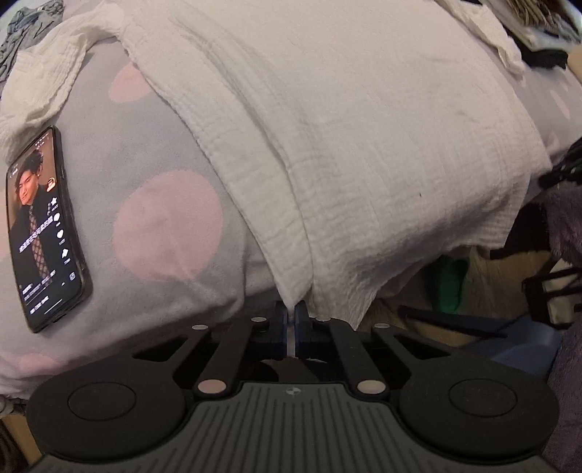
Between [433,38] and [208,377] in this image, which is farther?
[433,38]

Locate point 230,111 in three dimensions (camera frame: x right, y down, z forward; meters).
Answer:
(-0.040, -0.085, 0.158)

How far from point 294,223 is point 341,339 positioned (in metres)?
0.08

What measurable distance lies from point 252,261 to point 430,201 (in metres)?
0.12

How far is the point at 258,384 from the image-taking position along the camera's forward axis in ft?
0.20

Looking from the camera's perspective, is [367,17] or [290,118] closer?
[290,118]

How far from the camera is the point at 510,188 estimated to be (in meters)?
0.20

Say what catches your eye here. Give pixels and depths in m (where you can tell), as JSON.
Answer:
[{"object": "striped grey garment", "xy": [21, 44]}, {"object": "white crinkled long-sleeved shirt", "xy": [345, 138], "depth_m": 0.162}, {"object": "phone", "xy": [42, 233]}]

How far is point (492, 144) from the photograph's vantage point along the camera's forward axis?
7.47 inches

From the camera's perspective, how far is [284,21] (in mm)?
193

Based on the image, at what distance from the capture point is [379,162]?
161 mm

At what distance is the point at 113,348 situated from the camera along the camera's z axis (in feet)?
0.44

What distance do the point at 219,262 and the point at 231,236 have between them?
15 millimetres

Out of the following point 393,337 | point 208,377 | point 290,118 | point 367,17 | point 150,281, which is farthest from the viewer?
point 367,17

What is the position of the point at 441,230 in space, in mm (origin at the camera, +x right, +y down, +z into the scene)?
(108, -9, 176)

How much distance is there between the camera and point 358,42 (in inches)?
7.70

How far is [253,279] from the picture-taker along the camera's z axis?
0.15 meters

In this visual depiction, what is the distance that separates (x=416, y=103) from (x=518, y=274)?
872mm
